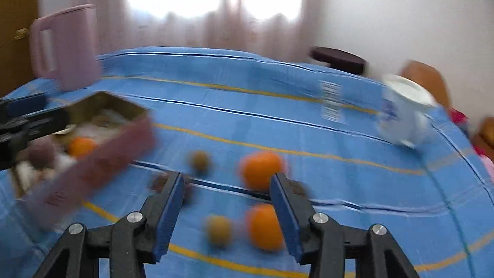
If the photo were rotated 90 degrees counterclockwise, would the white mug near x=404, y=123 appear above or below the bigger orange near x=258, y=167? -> above
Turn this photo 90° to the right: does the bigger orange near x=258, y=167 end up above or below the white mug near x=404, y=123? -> above
